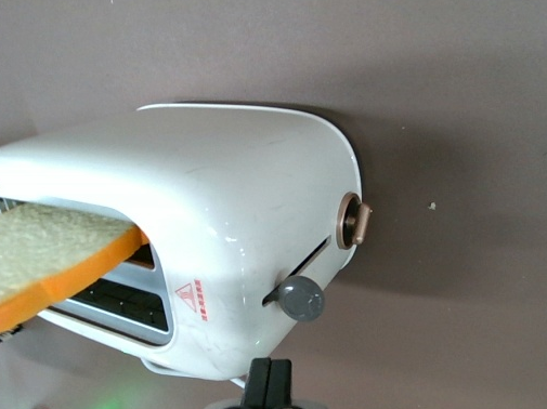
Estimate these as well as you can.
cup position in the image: not in the image
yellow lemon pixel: not visible
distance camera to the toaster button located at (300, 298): 0.20 meters
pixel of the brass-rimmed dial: (352, 221)
